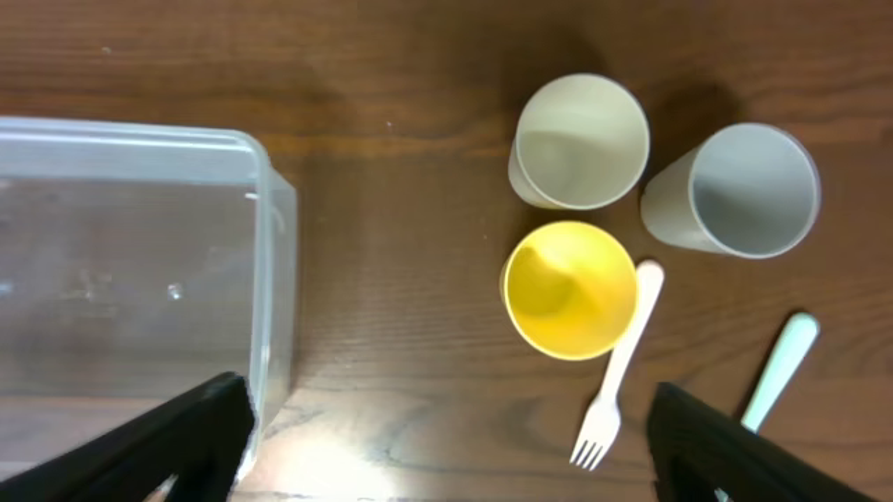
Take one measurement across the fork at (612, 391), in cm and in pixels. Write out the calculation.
True span ≈ 15.8 cm
Edge pixels: (586, 467), (657, 263)
Span in pixels = √((657 − 586)² + (467 − 263)²) = 216 px
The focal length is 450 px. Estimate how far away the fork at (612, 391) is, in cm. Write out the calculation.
Depth = focal length × true span / span in pixels = 450 × 15.8 / 216 = 32.9 cm
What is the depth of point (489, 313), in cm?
33.2
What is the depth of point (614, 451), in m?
0.331
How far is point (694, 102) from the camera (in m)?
0.342
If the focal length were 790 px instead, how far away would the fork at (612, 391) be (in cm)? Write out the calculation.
Depth = focal length × true span / span in pixels = 790 × 15.8 / 216 = 57.8 cm
